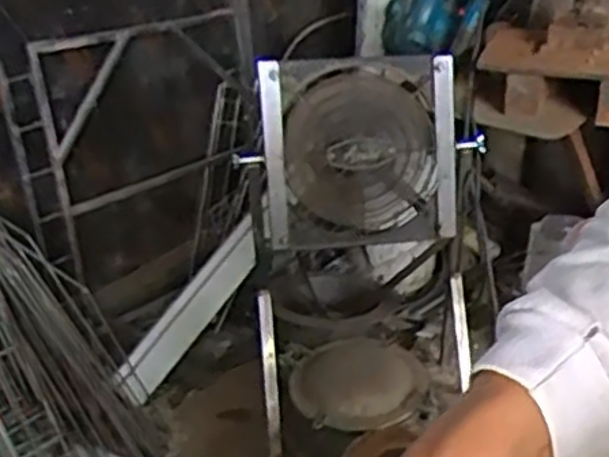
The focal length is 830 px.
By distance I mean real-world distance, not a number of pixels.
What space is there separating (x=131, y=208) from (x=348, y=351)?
1.593 ft

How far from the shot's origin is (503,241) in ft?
6.558

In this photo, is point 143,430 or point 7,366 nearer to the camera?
point 7,366

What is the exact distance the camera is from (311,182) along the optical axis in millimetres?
1343

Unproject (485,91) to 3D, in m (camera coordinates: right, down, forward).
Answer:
(0.295, -0.223, 1.327)

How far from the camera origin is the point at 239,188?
181.7 cm

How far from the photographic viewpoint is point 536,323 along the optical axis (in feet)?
1.041

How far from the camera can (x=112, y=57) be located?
1485 mm

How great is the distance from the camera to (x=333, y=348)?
4.848ft

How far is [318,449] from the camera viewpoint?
4.308 feet

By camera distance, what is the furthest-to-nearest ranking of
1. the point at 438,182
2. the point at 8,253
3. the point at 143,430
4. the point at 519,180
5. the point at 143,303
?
the point at 519,180
the point at 143,303
the point at 143,430
the point at 438,182
the point at 8,253

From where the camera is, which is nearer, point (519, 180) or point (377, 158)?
point (377, 158)

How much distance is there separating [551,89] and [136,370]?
35.04 inches

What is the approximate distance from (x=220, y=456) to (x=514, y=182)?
0.963 metres

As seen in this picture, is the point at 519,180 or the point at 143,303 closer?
the point at 143,303

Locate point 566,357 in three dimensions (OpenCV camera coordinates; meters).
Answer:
(0.099, 0.049, 0.304)

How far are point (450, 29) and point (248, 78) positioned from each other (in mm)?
440

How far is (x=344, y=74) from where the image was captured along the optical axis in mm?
1247

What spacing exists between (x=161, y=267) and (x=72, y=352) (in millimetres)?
424

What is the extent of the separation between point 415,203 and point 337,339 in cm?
35.0

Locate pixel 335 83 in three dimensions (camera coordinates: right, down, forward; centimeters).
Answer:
(4.7, -21.7, 124.8)

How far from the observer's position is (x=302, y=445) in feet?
4.280

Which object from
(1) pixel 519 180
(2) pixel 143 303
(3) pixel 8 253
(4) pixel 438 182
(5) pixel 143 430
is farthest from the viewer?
(1) pixel 519 180
